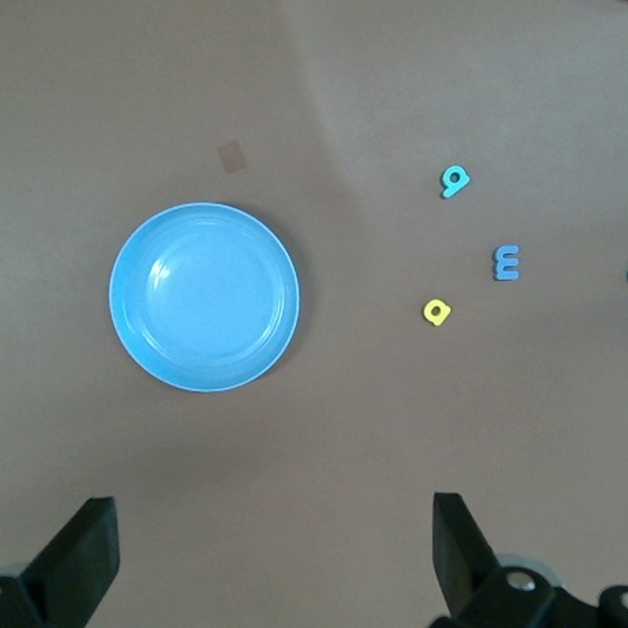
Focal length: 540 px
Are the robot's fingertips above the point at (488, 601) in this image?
yes
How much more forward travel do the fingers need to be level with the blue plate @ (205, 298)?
about 16.3 in
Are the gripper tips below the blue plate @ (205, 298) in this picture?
yes
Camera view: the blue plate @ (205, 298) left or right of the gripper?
left
